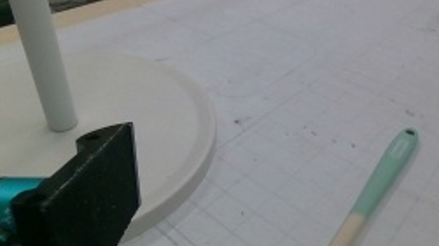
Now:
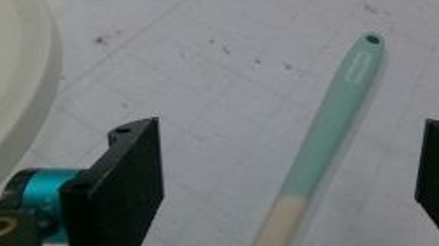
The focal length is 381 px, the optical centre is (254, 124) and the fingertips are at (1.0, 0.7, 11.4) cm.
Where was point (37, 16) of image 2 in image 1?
[205, 105]
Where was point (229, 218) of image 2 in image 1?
[319, 224]
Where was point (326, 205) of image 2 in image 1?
[377, 224]
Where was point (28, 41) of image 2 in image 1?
[202, 119]
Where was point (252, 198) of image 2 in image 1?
[333, 215]
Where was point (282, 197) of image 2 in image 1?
[350, 215]
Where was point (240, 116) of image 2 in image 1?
[324, 171]
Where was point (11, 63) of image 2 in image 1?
[195, 131]
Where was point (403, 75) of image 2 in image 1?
[430, 156]
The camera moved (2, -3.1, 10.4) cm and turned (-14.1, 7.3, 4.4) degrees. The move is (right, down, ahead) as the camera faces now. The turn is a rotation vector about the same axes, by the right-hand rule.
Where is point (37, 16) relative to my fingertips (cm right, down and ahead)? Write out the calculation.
Match in image 1: (205, 105)
Lens distortion: small
Without the rotation = (205, 105) rotated by (14.1, -7.3, -4.4) degrees = (146, 12)
Parallax in x = 146 - 37 = 109 px
Pixels from centre = 146 - 254 = -108 px
Depth = (focal length · move right - pixels from centre · move ahead) / parallax = (381 · 2 - (-108) · 10.4) / 109 = (762 - (-1123.2)) / 109 = 1885.2 / 109 = 17.3 cm
Right of the camera = (x - centre x) · depth / focal length = (37 - 254) · 17.3 / 381 = -9.9 cm
Down from the camera = (y - centre y) · depth / focal length = (16 - 124) · 17.3 / 381 = -4.9 cm
Offset = (right, down, depth) - fingertips = (-9.9, -4.9, 17.3) - (1.0, 0.7, 11.4) = (-10.9, -5.6, 5.9) cm
Between the fingers? no
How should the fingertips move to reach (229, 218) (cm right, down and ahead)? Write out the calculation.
Match in image 1: (319, 224)
Lens distortion: small
Without the rotation = (319, 224) rotated by (14.1, -7.3, -4.4) degrees = (272, 124)
Parallax in y = 124 - 218 = -94 px
Pixels from centre = 124 - 124 = 0 px
Depth = (focal length · move down - pixels from centre · move ahead) / parallax = (381 · (-3.1) - 0 · 10.4) / (-94) = (-1181.1 - 0) / (-94) = -1181.1 / (-94) = 12.6 cm
Right of the camera = (x - centre x) · depth / focal length = (229 - 254) · 12.6 / 381 = -0.8 cm
Down from the camera = (y - centre y) · depth / focal length = (218 - 124) · 12.6 / 381 = 3.1 cm
Offset = (right, down, depth) - fingertips = (-0.8, 3.1, 12.6) - (1.0, 0.7, 11.4) = (-1.8, 2.4, 1.2) cm
Between the fingers? no
